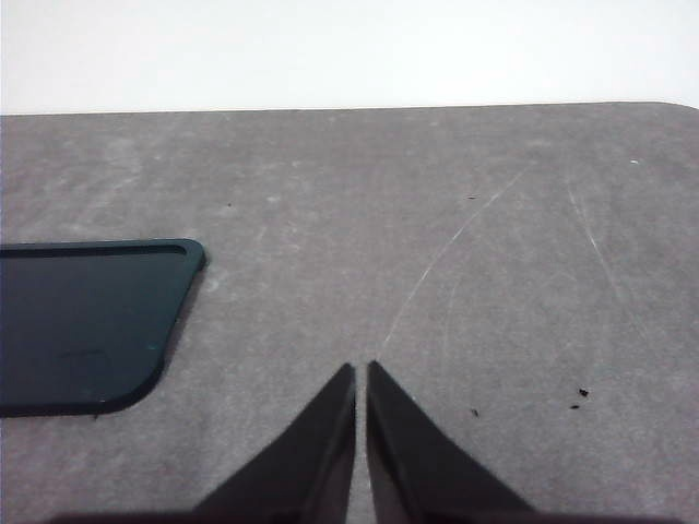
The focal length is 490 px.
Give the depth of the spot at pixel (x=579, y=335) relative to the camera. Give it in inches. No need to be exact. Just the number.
12
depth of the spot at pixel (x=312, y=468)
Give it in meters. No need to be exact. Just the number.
0.08
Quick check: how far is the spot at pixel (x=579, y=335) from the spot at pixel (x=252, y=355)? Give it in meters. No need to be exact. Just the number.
0.20
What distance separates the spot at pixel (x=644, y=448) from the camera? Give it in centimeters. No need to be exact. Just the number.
24
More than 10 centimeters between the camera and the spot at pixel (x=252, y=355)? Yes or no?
Yes.
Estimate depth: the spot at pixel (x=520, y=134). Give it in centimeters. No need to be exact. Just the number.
60
